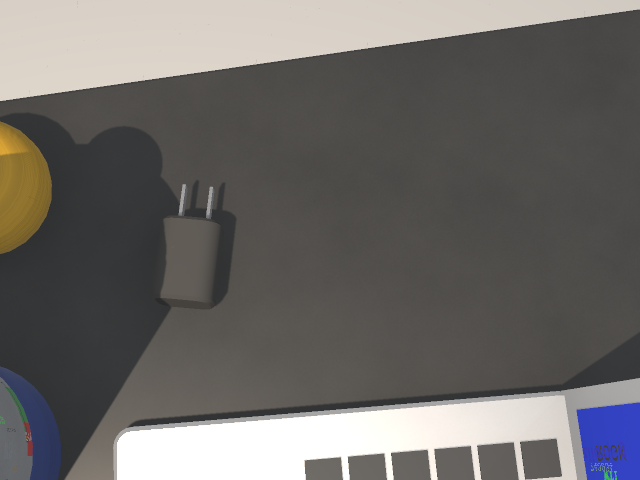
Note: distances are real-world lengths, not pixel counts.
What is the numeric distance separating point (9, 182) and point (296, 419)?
160 millimetres

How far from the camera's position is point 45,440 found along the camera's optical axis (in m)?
0.352

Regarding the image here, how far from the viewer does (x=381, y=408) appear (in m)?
0.368

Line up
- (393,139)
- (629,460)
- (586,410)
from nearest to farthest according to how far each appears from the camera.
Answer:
(629,460)
(586,410)
(393,139)

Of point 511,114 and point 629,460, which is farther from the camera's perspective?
point 511,114

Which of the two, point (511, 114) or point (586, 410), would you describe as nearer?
point (586, 410)

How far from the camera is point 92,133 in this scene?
0.409 meters

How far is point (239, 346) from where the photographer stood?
38.5cm

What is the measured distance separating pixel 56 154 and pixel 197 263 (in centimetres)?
9.9

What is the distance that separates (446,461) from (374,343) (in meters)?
0.062

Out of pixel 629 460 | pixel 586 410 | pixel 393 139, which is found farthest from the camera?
pixel 393 139

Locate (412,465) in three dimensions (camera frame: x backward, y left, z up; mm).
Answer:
(-361, -40, -98)

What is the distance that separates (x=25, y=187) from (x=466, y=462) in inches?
8.83

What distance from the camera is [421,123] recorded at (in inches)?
16.26

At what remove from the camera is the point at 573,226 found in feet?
1.316

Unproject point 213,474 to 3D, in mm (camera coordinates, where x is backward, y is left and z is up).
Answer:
(-359, 46, -101)

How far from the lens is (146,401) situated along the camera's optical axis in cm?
37.8

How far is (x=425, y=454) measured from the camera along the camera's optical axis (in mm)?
362

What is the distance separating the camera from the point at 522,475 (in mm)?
361

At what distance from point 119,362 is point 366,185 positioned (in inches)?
5.65

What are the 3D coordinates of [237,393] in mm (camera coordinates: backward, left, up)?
(-380, 38, -70)

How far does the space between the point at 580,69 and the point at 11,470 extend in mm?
321
